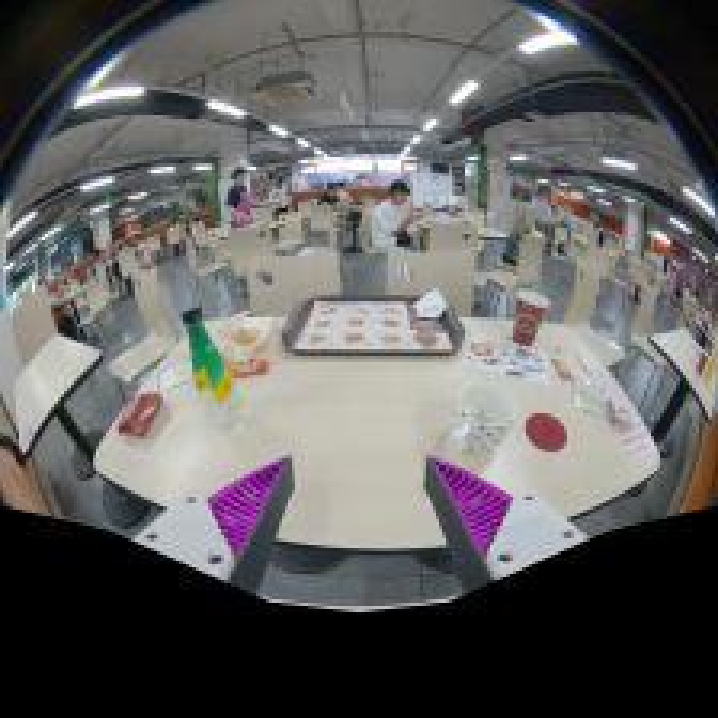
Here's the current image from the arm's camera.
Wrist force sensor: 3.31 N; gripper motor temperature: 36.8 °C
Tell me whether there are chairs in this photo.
Yes, there are chairs.
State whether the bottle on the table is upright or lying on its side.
Upright.
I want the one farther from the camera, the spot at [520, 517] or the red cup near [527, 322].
the red cup near [527, 322]
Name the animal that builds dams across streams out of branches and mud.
The beaver.
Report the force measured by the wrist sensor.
The wrist sensor measured a force of 3.31 N.
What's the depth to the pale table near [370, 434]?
~420 millimeters
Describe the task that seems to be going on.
The gripper seems to be about to clear or tidy up a table after a meal.
